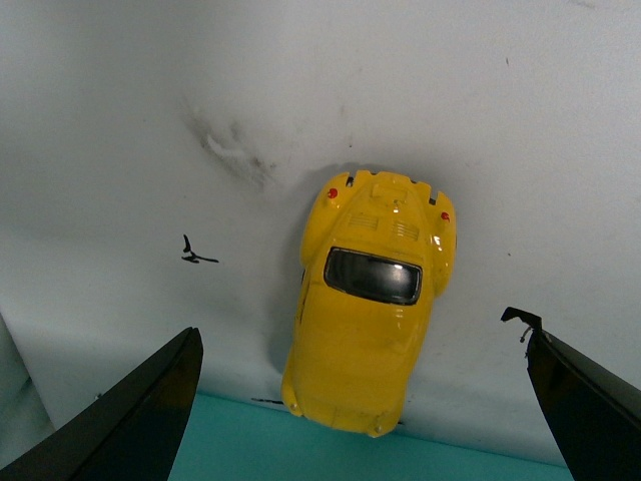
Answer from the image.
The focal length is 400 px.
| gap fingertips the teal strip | 3.8 in |
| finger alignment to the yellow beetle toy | 0.2 in right, 0.1 in up |
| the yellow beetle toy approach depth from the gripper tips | 0.3 in |
